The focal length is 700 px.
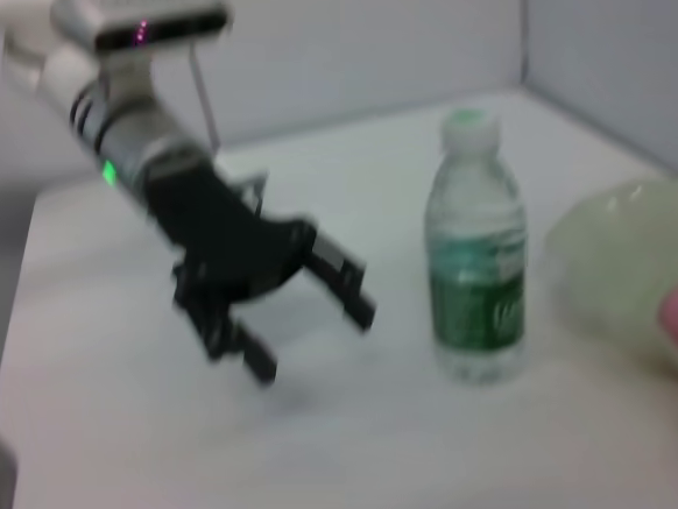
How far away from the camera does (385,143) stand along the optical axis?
29.92 inches

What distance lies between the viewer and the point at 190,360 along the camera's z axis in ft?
1.629

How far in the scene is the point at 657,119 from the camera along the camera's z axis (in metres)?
0.673

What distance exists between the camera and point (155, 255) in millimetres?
621

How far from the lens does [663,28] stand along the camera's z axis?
0.632m

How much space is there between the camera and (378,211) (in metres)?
0.640

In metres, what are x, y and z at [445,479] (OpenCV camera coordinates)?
(0.058, 0.123, 0.387)

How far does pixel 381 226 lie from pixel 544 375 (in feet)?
0.727

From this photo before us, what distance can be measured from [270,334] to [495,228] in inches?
7.55

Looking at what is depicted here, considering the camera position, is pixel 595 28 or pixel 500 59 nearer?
pixel 595 28

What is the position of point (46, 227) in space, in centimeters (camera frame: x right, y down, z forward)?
(-28.3, -2.6, 69.0)

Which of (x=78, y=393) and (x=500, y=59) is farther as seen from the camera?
(x=500, y=59)

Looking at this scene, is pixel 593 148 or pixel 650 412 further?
pixel 593 148

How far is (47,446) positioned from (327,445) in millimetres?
177

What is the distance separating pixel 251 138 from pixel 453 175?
47.7 cm

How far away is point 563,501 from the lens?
367 mm

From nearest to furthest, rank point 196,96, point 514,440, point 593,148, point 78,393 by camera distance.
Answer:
point 514,440
point 78,393
point 593,148
point 196,96

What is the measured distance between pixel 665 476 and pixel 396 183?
14.93 inches

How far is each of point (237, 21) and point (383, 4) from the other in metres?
0.169

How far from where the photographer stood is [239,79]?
814 mm

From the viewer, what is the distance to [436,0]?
0.822m

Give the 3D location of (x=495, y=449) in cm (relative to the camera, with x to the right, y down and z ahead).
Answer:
(8.8, 11.0, 40.0)

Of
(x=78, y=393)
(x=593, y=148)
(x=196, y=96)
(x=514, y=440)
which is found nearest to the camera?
(x=514, y=440)
